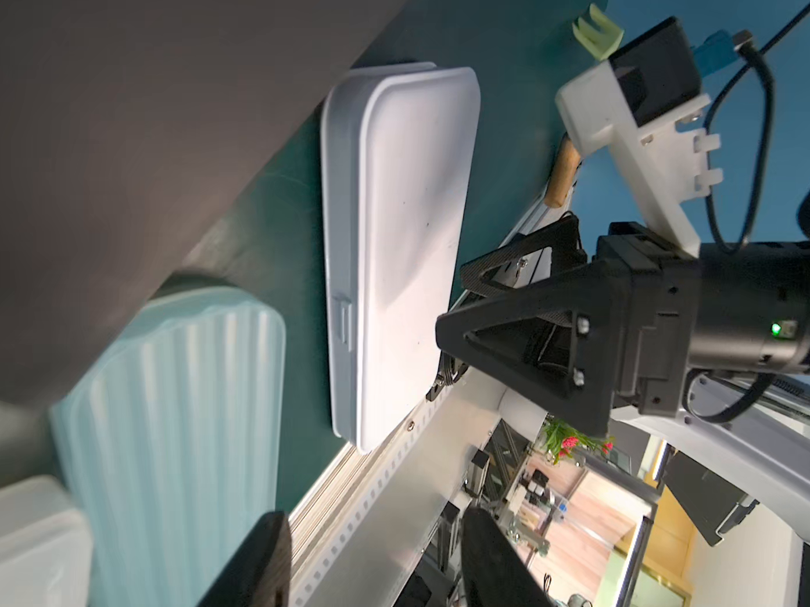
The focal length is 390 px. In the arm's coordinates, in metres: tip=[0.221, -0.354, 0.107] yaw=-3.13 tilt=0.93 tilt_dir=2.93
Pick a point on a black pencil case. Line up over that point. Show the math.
Black pencil case: pixel (70, 127)
Going straight down, the gripper lands at: (205, 350)
Offset right in the image ~ -0.012 m
Offset up in the image ~ 0.074 m
Image right, in the arm's axes = (cos(yaw), sin(yaw)) = (cos(-3.13), sin(-3.13)) = (-1.000, -0.012)
Image up, in the arm's axes = (-sin(yaw), cos(yaw)) = (0.012, -1.000)
Move = offset right * image right + offset up * image up = -0.012 * (-1.000, -0.012) + 0.074 * (0.012, -1.000) = (0.013, -0.074) m
Target = tip + move = (0.221, -0.354) + (0.013, -0.074) = (0.234, -0.428) m
Length of the move = sqrt(0.013**2 + (-0.074)**2) = 0.075 m
Lined up before moving (within 0.02 m)? 0.075 >= 0.02, so no
